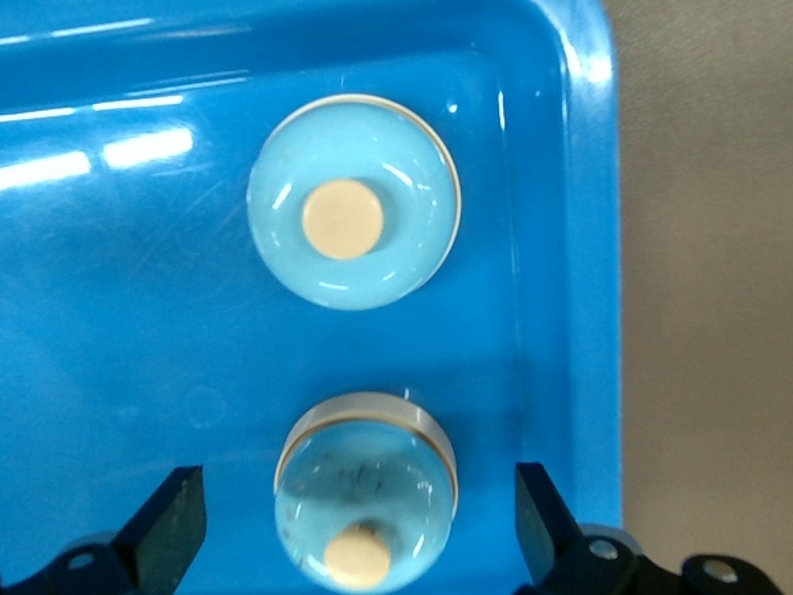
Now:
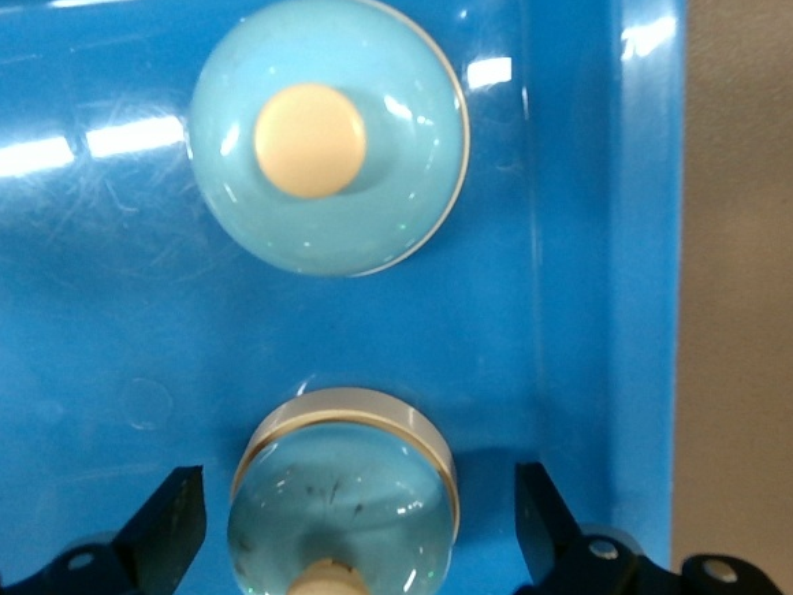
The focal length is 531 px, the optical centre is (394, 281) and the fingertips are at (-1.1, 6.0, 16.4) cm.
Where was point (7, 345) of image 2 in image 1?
[94, 359]
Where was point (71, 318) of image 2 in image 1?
[146, 339]
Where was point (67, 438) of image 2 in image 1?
[141, 436]
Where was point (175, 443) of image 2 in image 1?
[227, 439]
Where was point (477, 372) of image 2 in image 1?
[470, 377]
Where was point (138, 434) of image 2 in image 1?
[198, 431]
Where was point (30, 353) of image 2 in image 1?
[113, 368]
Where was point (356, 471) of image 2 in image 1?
[376, 458]
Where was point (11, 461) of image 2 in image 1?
[96, 455]
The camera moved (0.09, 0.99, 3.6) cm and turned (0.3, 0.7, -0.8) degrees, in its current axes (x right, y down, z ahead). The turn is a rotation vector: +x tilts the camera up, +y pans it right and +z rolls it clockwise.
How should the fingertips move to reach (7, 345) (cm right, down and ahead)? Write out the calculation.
In image 1: (94, 359)
Lens distortion: small
With the camera's turn undone = (94, 359) rotated by (-0.3, -0.7, 0.8) degrees = (84, 358)
Parallax in x = 84 − 7 = 77 px
Pixels from centre = 84 − 394 = -310 px
Depth = (focal length × move right − pixels from centre × move ahead) / parallax = (531 × 0.09 − (-310) × 3.6) / 77 = (47.79 − (-1116)) / 77 = 1163.79 / 77 = 15.1 cm
Right of the camera = (x − centre x) × depth / focal length = (7 − 394) × 15.1 / 531 = -11.0 cm
Down from the camera = (y − centre y) × depth / focal length = (345 − 281) × 15.1 / 531 = 1.8 cm
From the fingertips = (right, down, depth) − fingertips = (-11.0, 1.8, 15.1) − (-1.1, 6.0, 16.4) = (-9.9, -4.2, -1.3) cm
Between the fingers? no
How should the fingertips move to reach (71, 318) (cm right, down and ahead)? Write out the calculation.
In image 1: (146, 339)
Lens distortion: small
With the camera's turn undone = (146, 339) rotated by (-0.3, -0.7, 0.8) degrees = (137, 339)
Parallax in x = 137 − 71 = 66 px
Pixels from centre = 137 − 394 = -257 px
Depth = (focal length × move right − pixels from centre × move ahead) / parallax = (531 × 0.09 − (-257) × 3.6) / 66 = (47.79 − (-925.2)) / 66 = 972.99 / 66 = 14.7 cm
Right of the camera = (x − centre x) × depth / focal length = (71 − 394) × 14.7 / 531 = -8.9 cm
Down from the camera = (y − centre y) × depth / focal length = (318 − 281) × 14.7 / 531 = 1.0 cm
From the fingertips = (right, down, depth) − fingertips = (-8.9, 1.0, 14.7) − (-1.1, 6.0, 16.4) = (-7.8, -5.0, -1.7) cm
Between the fingers? no
